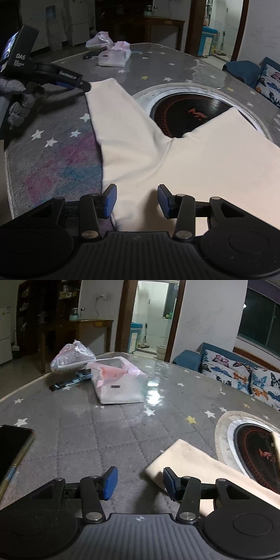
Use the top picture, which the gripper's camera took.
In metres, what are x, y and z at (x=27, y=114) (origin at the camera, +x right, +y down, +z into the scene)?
(-0.186, -0.045, 0.216)

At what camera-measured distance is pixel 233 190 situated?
177 millimetres

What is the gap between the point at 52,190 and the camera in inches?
6.75

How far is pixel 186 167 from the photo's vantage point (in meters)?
0.203

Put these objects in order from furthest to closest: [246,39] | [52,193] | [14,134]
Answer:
[246,39]
[14,134]
[52,193]

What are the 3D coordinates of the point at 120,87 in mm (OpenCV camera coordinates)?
(-43, -116, 336)

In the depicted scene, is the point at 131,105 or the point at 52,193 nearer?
the point at 52,193

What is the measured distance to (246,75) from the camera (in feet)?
3.473

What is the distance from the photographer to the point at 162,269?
36mm

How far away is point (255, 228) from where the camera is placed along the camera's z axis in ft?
0.156

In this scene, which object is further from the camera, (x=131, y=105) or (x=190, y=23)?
(x=190, y=23)

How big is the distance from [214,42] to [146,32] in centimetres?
221.9

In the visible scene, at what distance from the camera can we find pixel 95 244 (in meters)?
0.047

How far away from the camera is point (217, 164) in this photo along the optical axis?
0.675 feet

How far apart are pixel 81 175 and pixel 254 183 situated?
24.2cm

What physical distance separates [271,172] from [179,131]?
18.1 cm

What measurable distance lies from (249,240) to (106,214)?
0.080 meters

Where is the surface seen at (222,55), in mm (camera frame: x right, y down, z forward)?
(2145, -2219, 3335)

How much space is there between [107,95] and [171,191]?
8.98 inches

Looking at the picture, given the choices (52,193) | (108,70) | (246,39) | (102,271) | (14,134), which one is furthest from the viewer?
(246,39)

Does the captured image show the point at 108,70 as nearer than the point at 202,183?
No

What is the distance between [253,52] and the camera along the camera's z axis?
139.6 cm

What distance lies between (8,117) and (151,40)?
3049mm
